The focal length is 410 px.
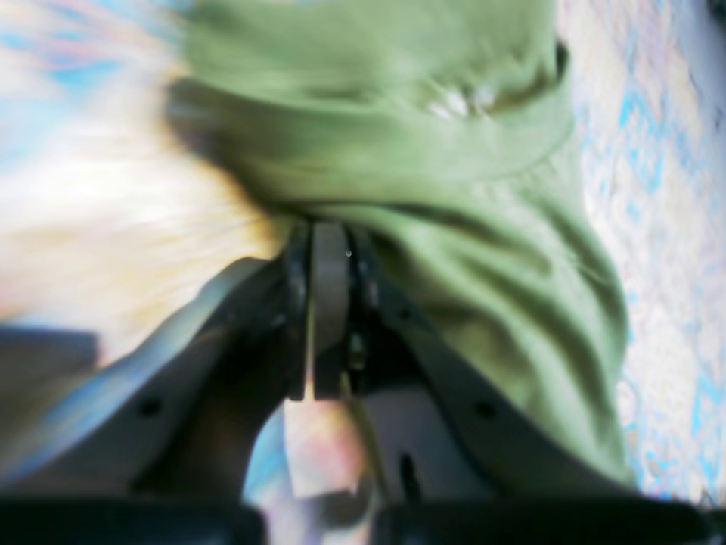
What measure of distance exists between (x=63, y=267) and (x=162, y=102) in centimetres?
5.8

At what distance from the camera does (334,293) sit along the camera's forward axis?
9.4 centimetres

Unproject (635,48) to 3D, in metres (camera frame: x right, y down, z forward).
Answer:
(0.308, -0.255, 0.494)

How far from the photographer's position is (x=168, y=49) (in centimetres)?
12.7

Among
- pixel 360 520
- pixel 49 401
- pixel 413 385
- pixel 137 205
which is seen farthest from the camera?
pixel 360 520

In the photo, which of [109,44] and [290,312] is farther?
[109,44]

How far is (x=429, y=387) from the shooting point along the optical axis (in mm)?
70

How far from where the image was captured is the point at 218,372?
7.0 centimetres

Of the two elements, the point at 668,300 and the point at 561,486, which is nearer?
the point at 561,486

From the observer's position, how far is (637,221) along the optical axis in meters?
0.40

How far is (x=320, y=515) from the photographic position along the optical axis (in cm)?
13.8

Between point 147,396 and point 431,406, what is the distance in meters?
0.05

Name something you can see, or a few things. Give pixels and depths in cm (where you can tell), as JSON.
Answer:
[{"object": "patterned cloth", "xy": [668, 188], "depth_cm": 47.9}, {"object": "fabric", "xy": [440, 188]}]

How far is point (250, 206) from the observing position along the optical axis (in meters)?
0.14

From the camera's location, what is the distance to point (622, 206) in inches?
15.21

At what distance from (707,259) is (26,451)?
25.56 inches

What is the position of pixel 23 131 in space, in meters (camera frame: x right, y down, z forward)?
(-0.090, -0.037, 0.100)
